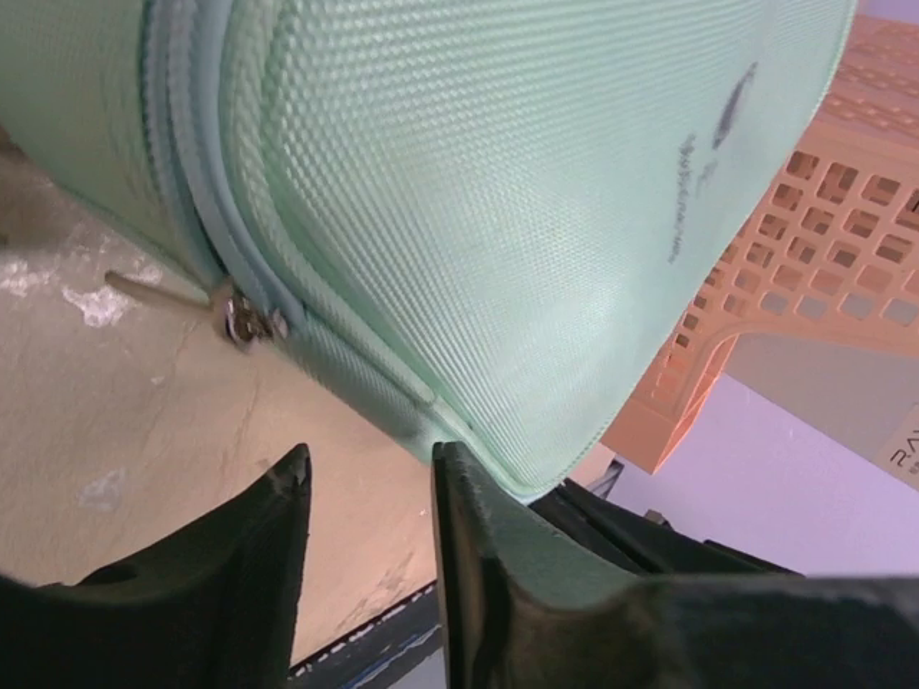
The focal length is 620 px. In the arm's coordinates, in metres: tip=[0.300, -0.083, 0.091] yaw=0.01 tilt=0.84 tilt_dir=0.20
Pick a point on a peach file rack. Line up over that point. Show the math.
Peach file rack: at (869, 257)
Spot straight below the gripper: (193, 315)
Error right in the picture ≈ 0.334 m
Error up in the picture ≈ -0.067 m, after correcting for the viewing angle (in raw pixels, the point is above the landing spot)
Picture right, in the arm's axes = (cos(yaw), sin(yaw)) = (cos(0.01), sin(0.01)) = (1.000, 0.010)
Picture up, in the arm's axes = (-sin(yaw), cos(yaw)) = (-0.010, 1.000)
Move = error right × picture right + error up × picture up = 0.334 × (1.000, 0.010) + (-0.067) × (-0.010, 1.000) = (0.335, -0.064) m
Goal = tip + move = (0.300, -0.083) + (0.335, -0.064) = (0.635, -0.147) m
Distance to move = √(0.335² + (-0.064)²) = 0.341 m
Lined up before the move (within 0.02 m)? 0.341 ≥ 0.02, so no
